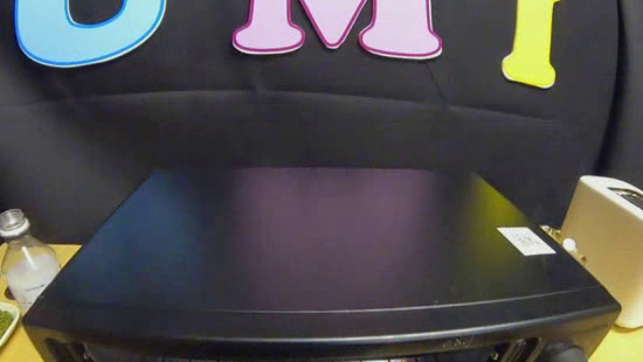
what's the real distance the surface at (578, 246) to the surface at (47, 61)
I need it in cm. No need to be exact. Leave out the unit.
90

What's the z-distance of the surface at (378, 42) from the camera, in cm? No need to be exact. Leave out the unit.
60

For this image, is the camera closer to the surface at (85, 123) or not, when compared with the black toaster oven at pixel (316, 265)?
No

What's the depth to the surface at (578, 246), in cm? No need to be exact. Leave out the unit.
44

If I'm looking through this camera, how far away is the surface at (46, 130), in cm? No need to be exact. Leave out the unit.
55

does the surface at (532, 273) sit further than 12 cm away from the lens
Yes

